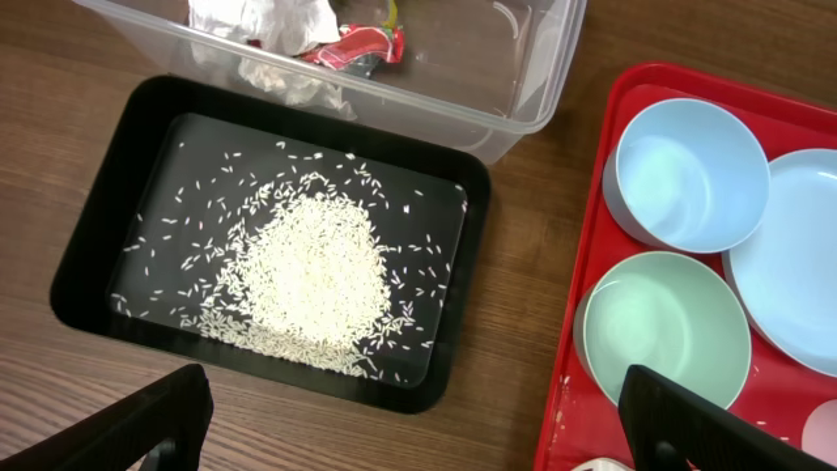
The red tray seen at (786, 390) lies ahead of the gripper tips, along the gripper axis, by 18 centimetres.
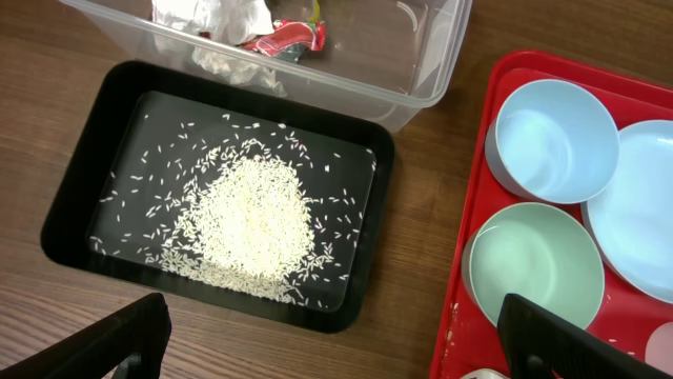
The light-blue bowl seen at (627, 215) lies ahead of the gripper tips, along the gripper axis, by 23 centimetres.
